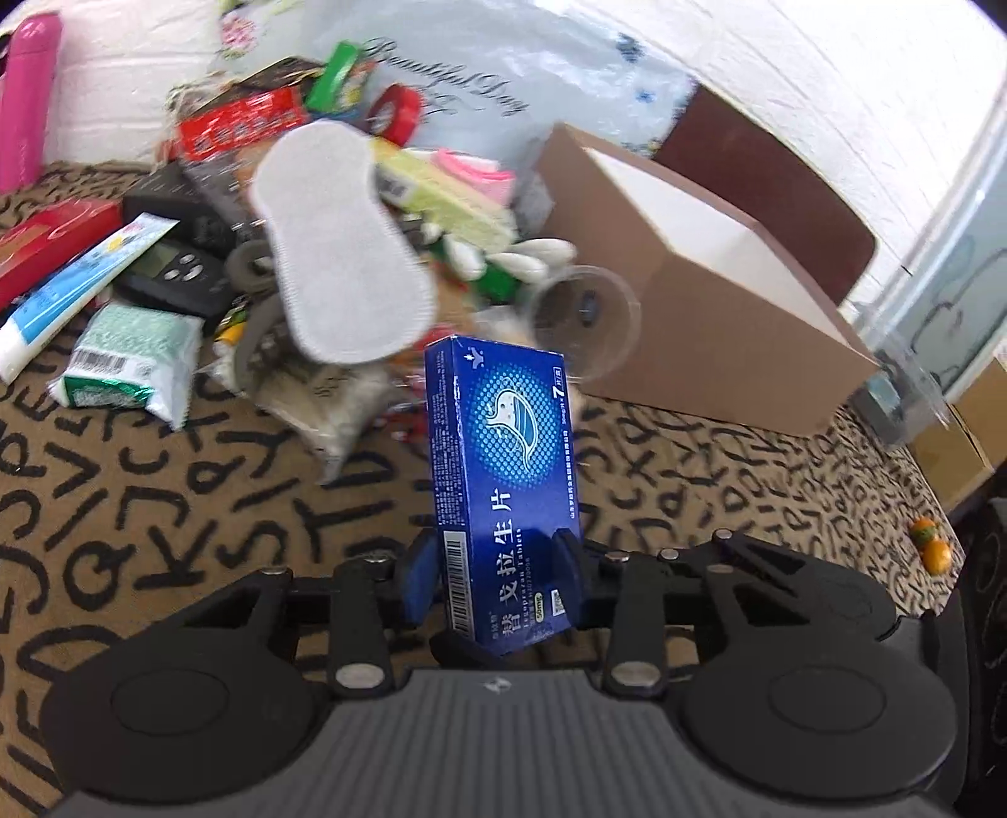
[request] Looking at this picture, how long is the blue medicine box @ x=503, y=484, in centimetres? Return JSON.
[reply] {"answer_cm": 9.9}
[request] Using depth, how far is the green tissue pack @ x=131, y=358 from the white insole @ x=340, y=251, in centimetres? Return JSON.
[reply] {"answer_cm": 11.1}
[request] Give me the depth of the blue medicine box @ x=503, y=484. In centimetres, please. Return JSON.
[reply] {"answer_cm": 14.3}
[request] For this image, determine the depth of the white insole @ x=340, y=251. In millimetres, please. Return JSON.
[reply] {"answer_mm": 182}
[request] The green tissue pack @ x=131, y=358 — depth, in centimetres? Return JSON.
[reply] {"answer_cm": 16.4}
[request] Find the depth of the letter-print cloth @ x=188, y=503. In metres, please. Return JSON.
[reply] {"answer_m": 0.161}
